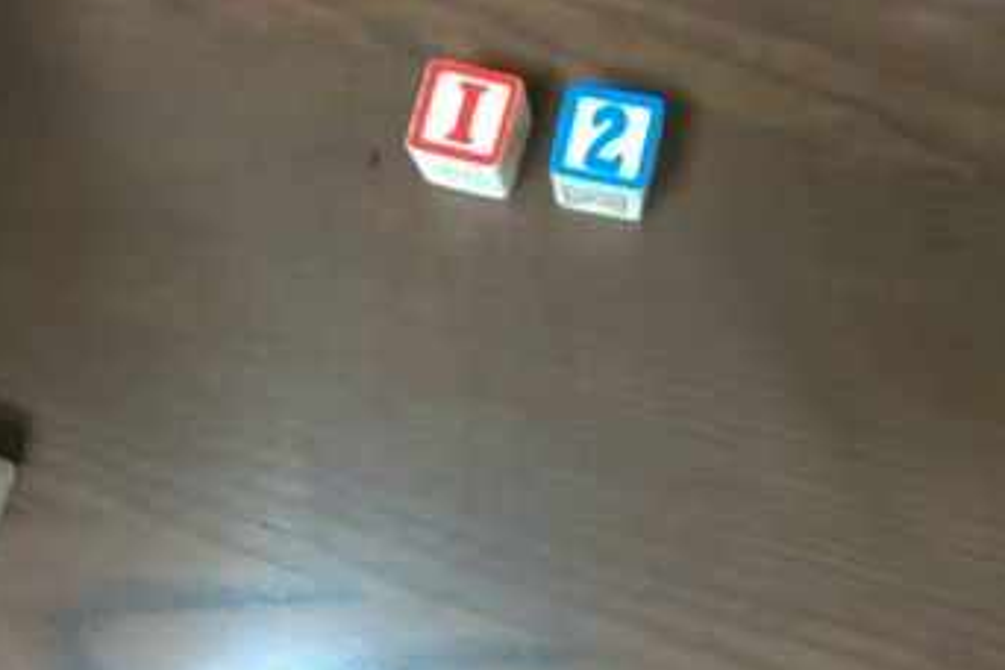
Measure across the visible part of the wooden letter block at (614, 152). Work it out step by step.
True size ≈ 3.0 cm
Endpoints: (556, 141), (655, 160)
Size in pixels = sqrt((655 - 556)^2 + (160 - 141)^2) = 101 px
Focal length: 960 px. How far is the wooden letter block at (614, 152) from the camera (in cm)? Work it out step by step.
Distance = focal length * true size / size in pixels = 960 * 3.0 / 101 = 28.5 cm
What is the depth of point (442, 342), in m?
0.318
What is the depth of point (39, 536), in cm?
32.7
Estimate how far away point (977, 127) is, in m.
0.306
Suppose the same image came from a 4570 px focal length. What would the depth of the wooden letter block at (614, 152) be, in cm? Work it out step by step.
Distance = focal length * true size / size in pixels = 4570 * 3.0 / 101 = 135.7 cm
